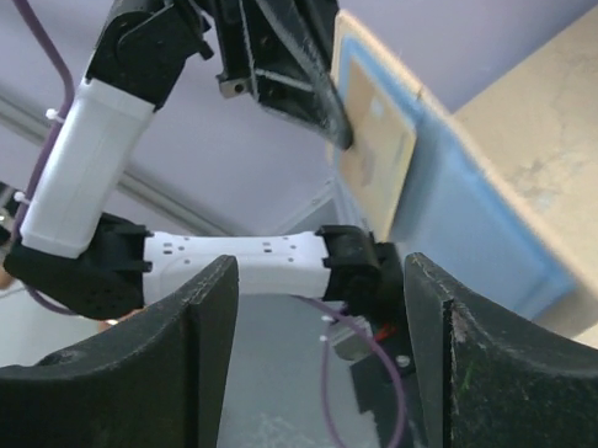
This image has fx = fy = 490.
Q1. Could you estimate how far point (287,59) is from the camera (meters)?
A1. 0.269m

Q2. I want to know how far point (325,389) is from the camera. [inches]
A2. 25.6in

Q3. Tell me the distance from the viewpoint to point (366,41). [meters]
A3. 0.199m

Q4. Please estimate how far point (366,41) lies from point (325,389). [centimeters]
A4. 54.1cm

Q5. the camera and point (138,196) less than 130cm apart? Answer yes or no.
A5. Yes

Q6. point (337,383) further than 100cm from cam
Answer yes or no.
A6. No

